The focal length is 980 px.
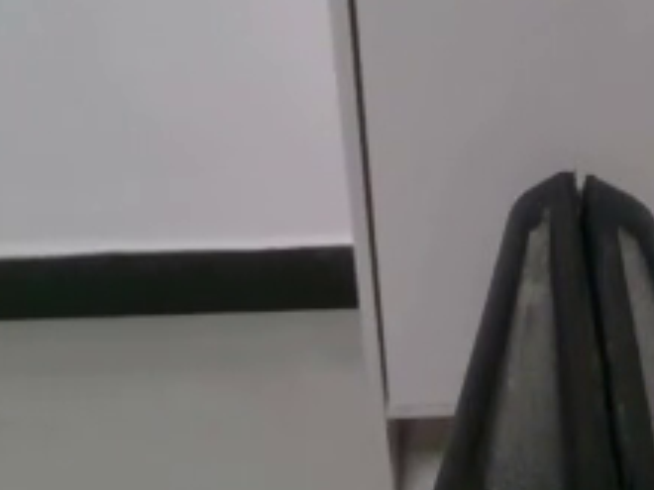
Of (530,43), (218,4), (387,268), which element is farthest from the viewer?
(218,4)

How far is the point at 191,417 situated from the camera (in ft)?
2.895

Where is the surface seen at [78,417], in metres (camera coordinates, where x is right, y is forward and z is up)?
(-0.211, 0.899, -0.151)

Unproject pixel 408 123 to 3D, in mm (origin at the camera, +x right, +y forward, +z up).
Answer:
(44, 515, 64)

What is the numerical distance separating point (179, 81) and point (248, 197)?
0.124 m

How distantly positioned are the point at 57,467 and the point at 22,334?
0.550ft

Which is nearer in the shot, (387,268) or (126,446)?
(387,268)

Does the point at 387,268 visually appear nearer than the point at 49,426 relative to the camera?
Yes

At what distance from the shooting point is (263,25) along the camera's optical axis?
31.36 inches

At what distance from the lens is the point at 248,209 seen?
0.909m

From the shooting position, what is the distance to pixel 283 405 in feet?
2.877

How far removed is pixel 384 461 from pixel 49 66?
0.421 metres

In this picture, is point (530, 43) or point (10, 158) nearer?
point (530, 43)

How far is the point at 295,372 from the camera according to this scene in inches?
35.55

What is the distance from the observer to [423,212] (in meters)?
0.550

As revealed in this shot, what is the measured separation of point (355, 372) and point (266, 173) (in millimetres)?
195

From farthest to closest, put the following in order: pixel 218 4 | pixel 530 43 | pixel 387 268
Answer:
1. pixel 218 4
2. pixel 387 268
3. pixel 530 43

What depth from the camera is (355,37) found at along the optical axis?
1.581ft

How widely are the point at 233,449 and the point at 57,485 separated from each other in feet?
0.467

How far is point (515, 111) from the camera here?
0.510m

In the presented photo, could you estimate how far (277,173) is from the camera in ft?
2.895

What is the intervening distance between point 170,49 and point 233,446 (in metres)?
0.335

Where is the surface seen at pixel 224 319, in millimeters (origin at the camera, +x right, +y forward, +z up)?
(-94, 961, -71)
